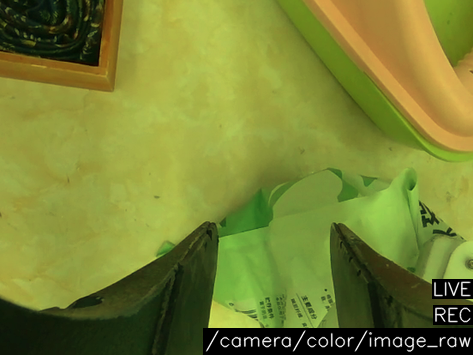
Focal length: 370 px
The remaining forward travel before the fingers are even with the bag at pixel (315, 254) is 1.5 inches.
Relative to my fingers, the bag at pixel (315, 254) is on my right.
